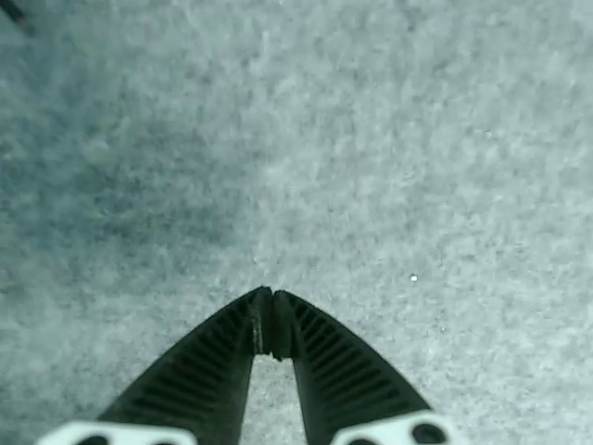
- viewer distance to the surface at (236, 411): 3.8in
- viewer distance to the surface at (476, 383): 6.4in
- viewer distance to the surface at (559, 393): 6.5in
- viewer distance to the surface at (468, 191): 5.8in
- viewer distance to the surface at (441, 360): 6.3in
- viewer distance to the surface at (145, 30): 5.2in
